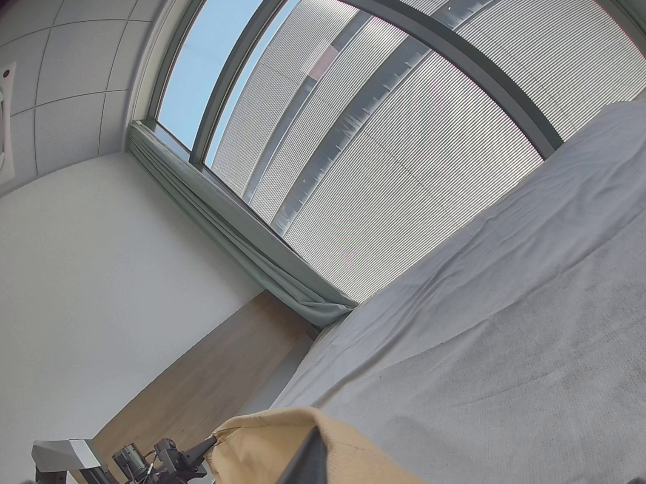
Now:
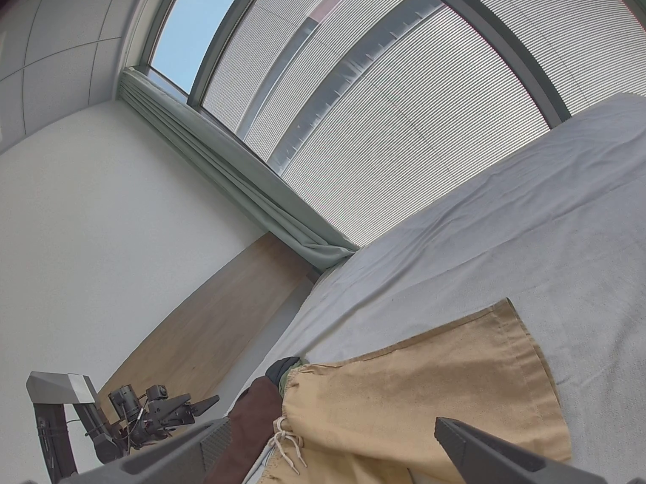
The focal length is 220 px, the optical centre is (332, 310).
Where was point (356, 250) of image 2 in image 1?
[354, 307]
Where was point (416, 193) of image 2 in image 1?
[413, 244]
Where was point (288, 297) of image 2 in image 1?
[286, 356]
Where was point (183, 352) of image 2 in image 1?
[173, 414]
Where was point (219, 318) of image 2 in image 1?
[212, 380]
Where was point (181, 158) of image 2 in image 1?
[184, 214]
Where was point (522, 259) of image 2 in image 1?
[530, 331]
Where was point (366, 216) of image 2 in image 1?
[363, 272]
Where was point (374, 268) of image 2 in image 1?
[368, 332]
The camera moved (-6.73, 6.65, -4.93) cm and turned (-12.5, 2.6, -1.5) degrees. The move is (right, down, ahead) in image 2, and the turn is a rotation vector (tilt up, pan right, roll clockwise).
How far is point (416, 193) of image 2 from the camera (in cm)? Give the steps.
Same point in image 1: (413, 244)
Lens distortion: too large to triangulate
Estimated depth ~ 101.6 cm
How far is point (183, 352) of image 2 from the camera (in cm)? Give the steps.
Same point in image 1: (173, 414)
Lens distortion: too large to triangulate
Estimated depth ~ 87.0 cm
